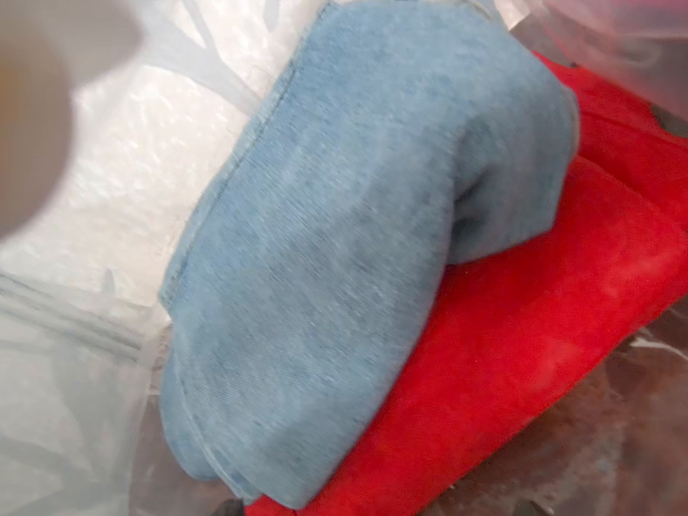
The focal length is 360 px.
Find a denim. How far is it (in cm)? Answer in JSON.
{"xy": [395, 168], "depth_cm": 12.7}
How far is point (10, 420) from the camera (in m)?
0.421
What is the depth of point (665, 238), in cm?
11.8
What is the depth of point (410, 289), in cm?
12.8
